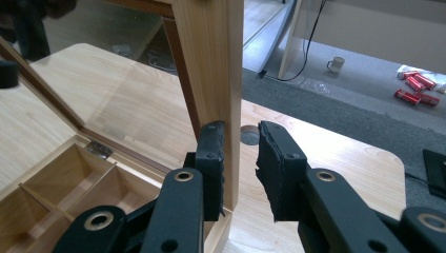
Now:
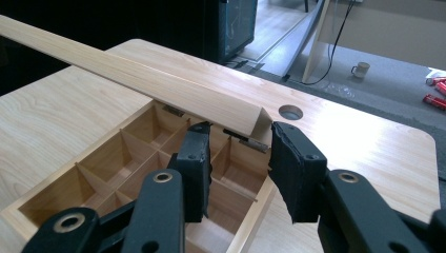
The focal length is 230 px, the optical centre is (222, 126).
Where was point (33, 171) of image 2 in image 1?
out of view
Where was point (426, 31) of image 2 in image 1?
[397, 27]
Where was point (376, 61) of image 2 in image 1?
[350, 55]
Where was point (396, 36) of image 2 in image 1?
[368, 32]
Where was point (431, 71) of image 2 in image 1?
[402, 65]
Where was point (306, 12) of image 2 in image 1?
[283, 3]
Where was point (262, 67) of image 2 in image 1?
hidden
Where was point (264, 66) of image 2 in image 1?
hidden
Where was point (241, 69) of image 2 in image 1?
hidden
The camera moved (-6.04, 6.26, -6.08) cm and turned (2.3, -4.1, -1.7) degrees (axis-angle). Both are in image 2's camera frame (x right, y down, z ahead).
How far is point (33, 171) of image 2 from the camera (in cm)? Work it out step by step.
In image 1: out of view, so can't triangulate
Depth by eye ≈ 35.6 cm
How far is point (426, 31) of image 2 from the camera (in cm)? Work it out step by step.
In image 1: (397, 27)
Lens distortion: small
With the camera's turn undone = (397, 27) rotated by (-2.3, 4.1, 1.7) degrees = (424, 38)
Disparity in y = 38 - 31 = 7 px, too small to triangulate
Depth by eye ≈ 121.5 cm
